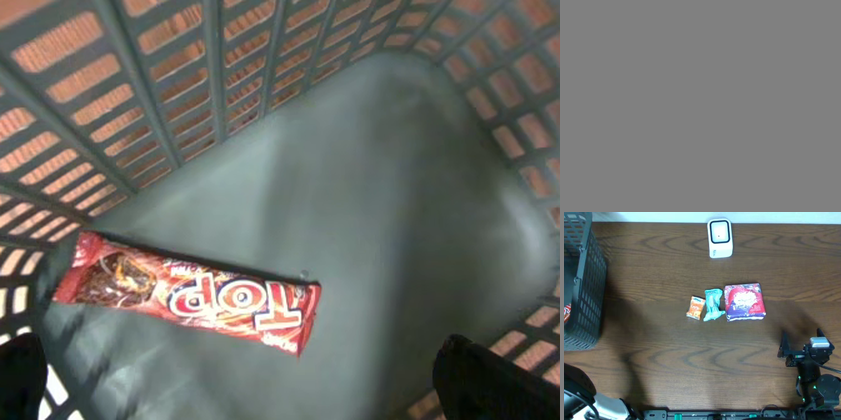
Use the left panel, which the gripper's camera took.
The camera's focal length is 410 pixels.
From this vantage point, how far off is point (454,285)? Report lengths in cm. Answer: 32.5
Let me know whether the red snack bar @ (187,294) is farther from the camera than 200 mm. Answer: Yes.
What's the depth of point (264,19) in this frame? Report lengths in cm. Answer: 17.9
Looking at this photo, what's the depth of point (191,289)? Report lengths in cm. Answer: 27.2
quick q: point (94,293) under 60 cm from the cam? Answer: Yes.
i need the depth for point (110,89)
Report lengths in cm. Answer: 15.3
